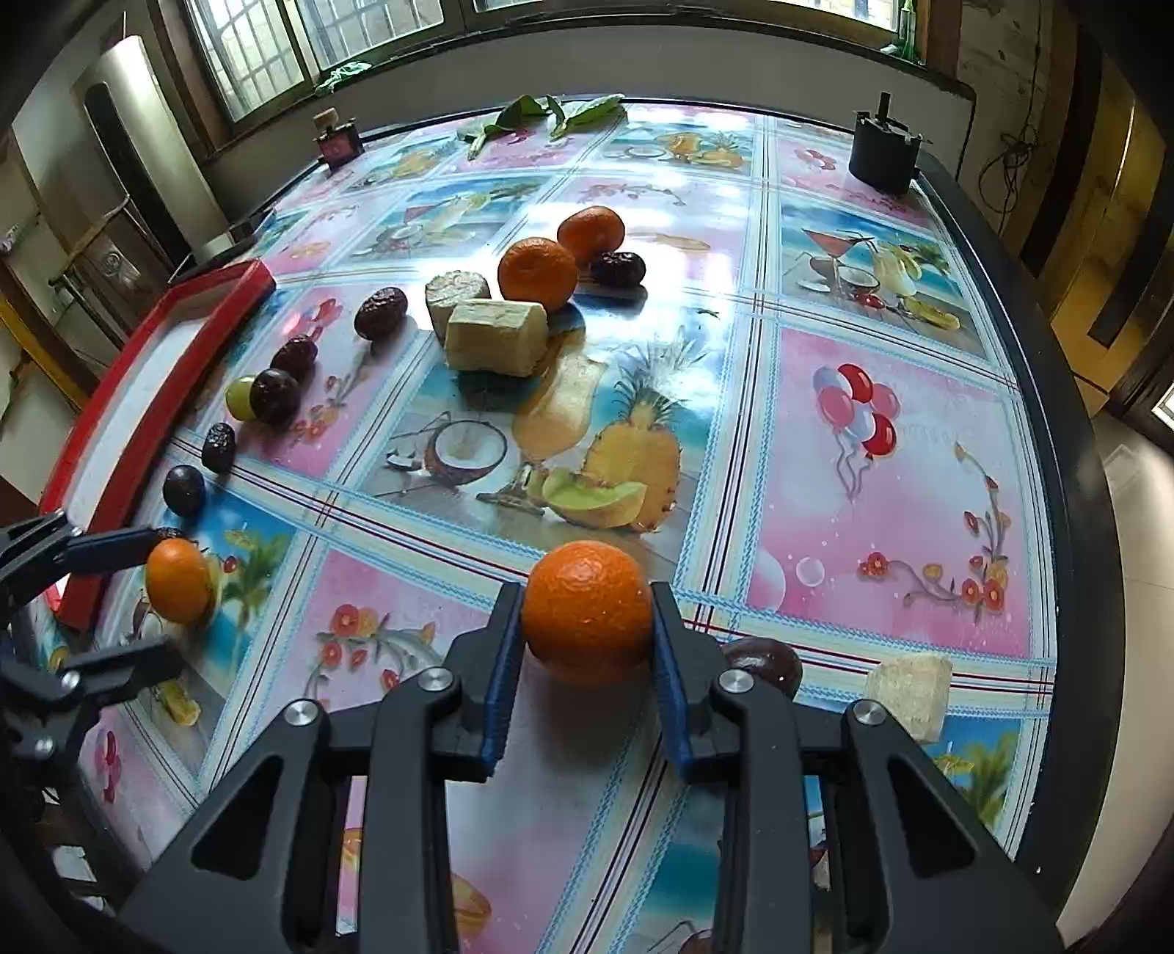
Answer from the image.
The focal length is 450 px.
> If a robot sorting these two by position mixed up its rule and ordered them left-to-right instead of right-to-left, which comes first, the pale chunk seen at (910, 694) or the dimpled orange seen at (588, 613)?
the dimpled orange
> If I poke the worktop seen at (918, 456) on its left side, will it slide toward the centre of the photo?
no
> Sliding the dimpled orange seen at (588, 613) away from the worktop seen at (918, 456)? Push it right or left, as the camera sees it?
left
